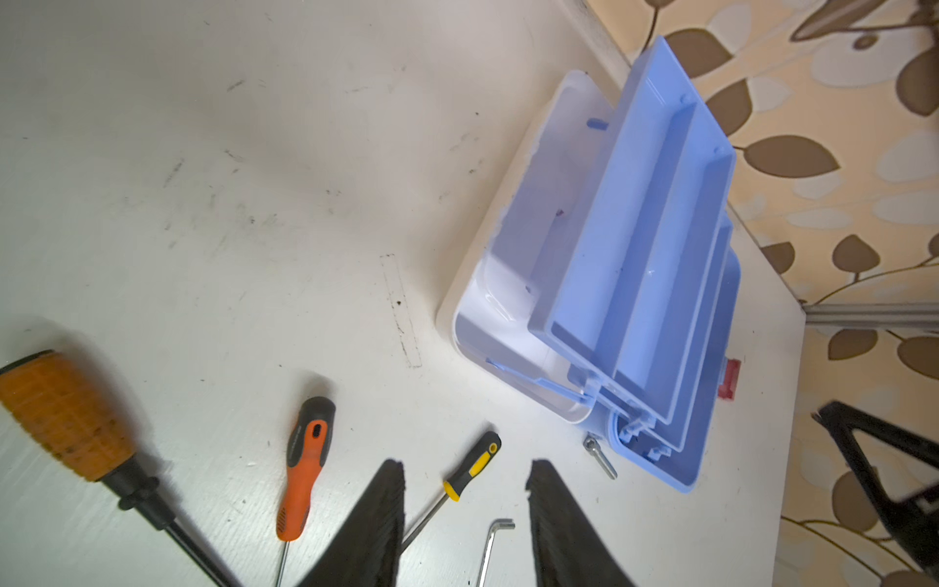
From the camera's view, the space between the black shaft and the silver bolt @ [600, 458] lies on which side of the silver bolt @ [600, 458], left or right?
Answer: left
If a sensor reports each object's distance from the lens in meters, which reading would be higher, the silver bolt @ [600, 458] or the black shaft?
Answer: the silver bolt
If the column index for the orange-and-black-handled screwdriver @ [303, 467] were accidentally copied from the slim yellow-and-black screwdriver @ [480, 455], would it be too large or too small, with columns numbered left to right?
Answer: too large
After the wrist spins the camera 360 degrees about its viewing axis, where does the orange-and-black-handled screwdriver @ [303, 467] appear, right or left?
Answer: left
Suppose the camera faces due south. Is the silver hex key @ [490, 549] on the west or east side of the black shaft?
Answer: west
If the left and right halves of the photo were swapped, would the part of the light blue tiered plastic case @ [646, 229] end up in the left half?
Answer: yes
